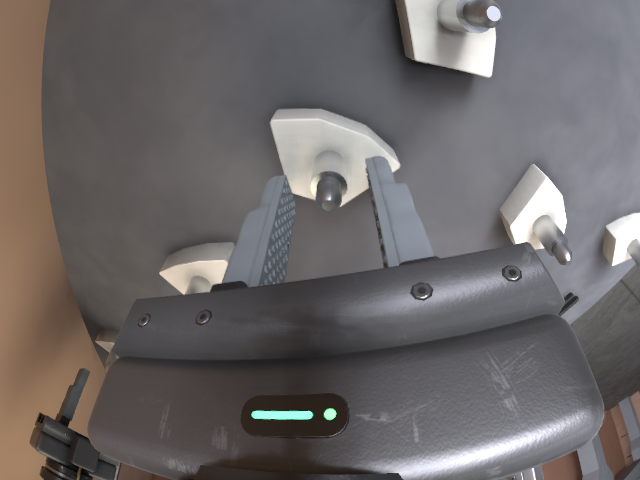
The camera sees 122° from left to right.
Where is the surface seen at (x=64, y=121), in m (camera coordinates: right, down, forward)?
(-0.197, -0.091, 0.161)

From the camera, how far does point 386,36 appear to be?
0.443 feet

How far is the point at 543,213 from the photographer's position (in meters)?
0.177

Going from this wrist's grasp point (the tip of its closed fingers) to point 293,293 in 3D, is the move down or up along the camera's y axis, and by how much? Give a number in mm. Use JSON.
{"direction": "down", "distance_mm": 41}

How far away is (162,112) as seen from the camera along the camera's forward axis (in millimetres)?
164

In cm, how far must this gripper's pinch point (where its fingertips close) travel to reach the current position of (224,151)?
8.0

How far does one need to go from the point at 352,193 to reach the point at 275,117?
2.47 inches

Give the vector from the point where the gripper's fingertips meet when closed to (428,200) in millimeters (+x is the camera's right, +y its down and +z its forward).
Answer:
(72, 1, 53)

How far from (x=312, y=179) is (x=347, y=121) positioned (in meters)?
0.046

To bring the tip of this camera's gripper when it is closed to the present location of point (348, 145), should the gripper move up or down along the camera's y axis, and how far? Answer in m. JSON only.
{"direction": "up", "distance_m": 0.022}

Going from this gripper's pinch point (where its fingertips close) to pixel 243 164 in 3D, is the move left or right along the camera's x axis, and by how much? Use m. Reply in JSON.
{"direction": "left", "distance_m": 0.055}

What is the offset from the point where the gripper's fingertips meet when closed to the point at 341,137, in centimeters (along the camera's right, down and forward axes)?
(0.7, -2.6, 0.4)

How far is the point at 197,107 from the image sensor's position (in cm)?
16.4

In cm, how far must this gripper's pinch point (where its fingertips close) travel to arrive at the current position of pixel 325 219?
6.8

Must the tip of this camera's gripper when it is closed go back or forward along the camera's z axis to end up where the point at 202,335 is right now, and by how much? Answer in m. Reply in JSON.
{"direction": "back", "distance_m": 0.087}

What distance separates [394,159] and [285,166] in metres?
0.062

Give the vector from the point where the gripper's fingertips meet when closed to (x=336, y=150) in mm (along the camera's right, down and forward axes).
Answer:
(4, -20, 9)

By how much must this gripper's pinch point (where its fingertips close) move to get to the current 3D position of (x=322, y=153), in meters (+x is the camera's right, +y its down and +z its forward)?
(-0.003, -0.018, 0.008)

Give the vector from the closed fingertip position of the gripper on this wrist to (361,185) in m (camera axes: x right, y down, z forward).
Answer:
(0.020, -0.003, 0.023)

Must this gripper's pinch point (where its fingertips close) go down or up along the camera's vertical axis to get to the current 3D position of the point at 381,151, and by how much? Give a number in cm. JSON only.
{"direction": "up", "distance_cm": 2.0}
